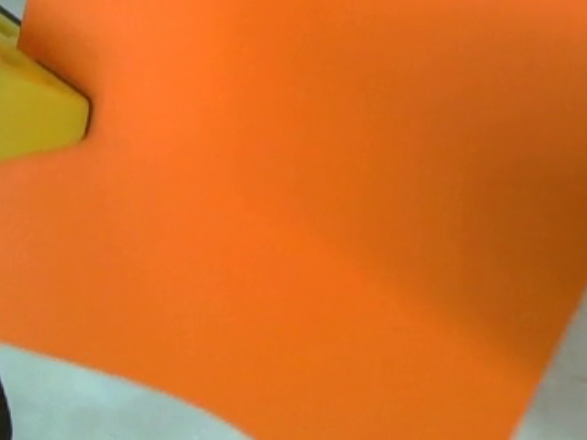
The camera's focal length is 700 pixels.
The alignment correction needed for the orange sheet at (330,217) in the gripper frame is 0.2cm to the left and 3.9cm down.
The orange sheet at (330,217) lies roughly 11.0cm from the fingertips.
